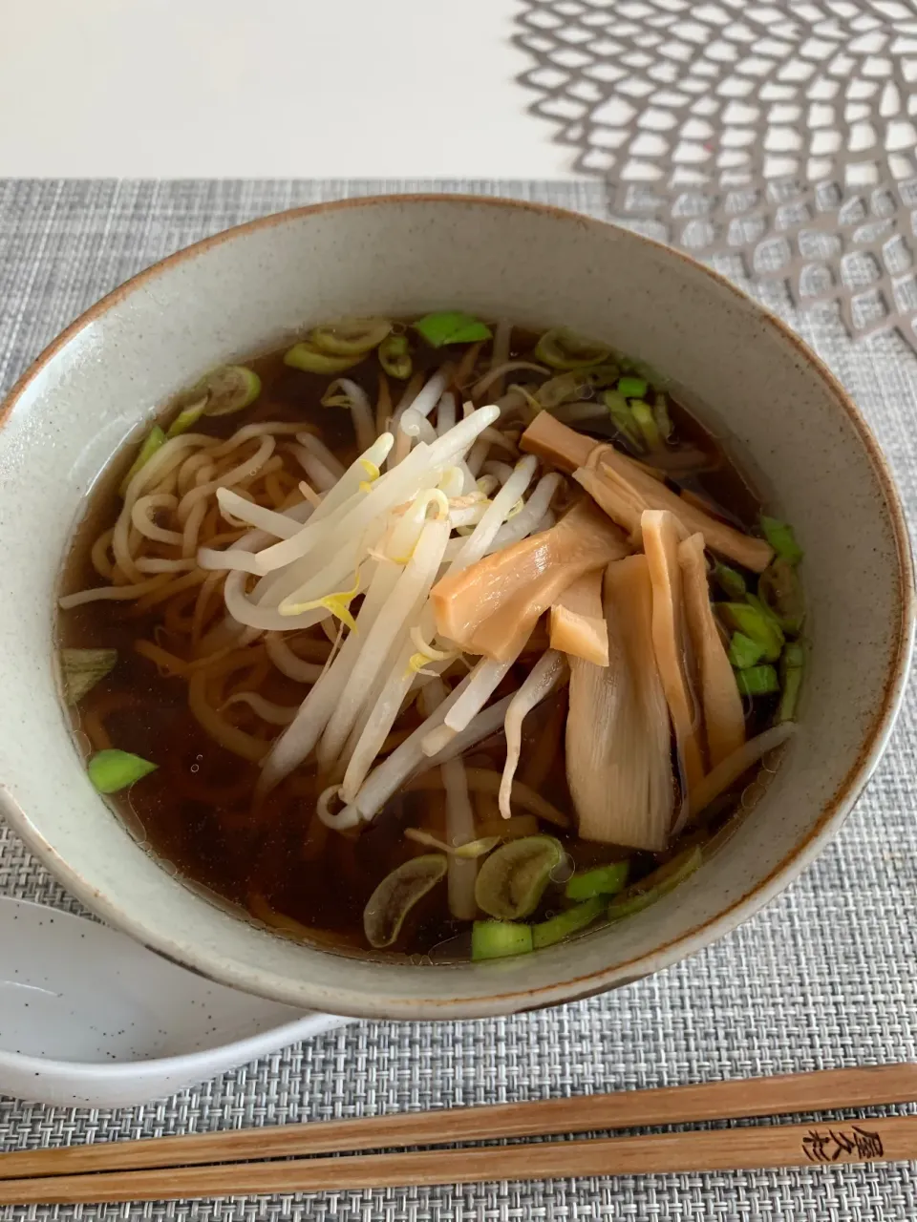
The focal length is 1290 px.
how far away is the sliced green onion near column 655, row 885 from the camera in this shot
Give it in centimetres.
Depth: 24.0 cm.

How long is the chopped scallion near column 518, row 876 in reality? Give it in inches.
Maybe 0.8 in.

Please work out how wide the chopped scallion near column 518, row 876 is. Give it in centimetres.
Close to 1.3 cm.

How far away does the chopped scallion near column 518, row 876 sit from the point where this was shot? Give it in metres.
The chopped scallion near column 518, row 876 sits about 0.247 m away.

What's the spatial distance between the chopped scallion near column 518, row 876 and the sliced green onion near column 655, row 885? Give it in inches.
approx 1.0 in

